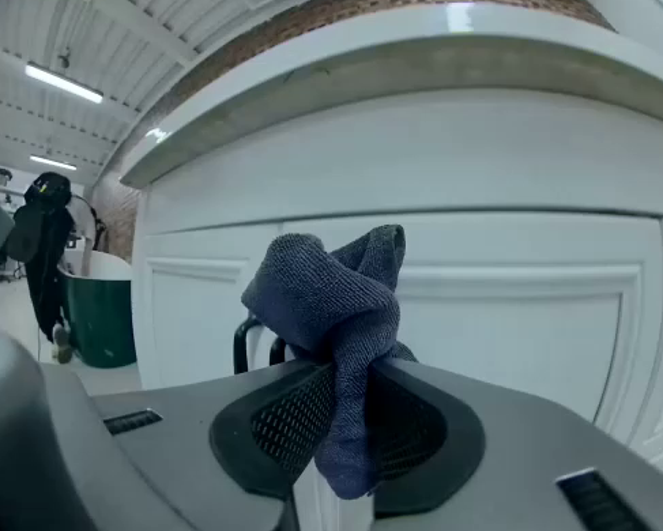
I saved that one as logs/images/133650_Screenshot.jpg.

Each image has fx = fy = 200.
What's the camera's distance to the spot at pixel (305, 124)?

153 millimetres

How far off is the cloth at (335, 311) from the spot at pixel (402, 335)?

60 millimetres

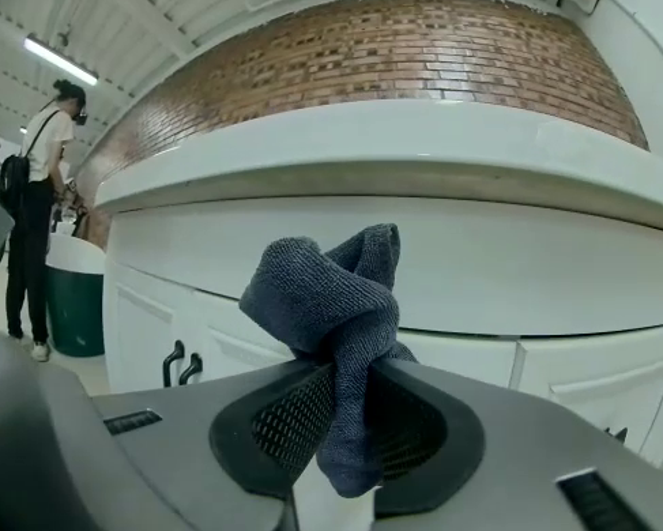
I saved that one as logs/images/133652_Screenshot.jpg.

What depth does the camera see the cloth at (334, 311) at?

87 millimetres

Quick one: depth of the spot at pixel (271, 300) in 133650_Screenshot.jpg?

89 millimetres

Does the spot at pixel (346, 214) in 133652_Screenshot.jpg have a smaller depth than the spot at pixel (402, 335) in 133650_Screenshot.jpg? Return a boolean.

false

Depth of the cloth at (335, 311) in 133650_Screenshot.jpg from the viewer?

87 millimetres

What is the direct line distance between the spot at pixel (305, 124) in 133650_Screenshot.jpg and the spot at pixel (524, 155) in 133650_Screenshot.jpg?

168 millimetres

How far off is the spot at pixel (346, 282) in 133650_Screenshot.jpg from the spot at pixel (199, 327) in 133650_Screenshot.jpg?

208 millimetres

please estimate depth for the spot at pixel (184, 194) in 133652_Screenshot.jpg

196 millimetres

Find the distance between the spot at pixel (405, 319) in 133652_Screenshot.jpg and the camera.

131 millimetres

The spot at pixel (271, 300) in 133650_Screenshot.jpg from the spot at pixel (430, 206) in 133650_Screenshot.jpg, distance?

104 millimetres

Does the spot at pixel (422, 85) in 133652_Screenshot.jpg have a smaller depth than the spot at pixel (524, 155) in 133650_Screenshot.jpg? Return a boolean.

false

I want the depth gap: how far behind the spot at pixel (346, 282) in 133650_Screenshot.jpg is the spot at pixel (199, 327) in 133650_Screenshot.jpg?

123 millimetres

